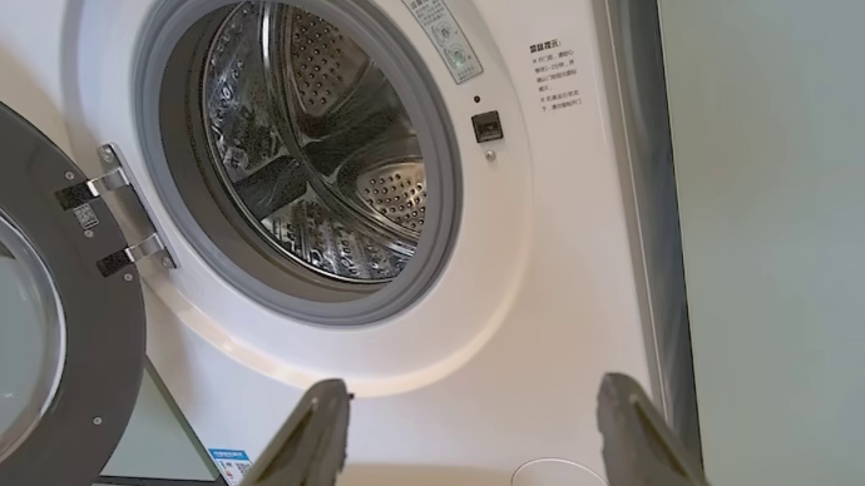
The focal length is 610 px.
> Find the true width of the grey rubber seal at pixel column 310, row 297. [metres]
0.34 metres
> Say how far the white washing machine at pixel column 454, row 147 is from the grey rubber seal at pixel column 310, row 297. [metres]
0.24 metres
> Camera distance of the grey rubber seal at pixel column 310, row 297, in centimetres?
65 centimetres
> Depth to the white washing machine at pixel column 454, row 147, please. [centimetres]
51 centimetres
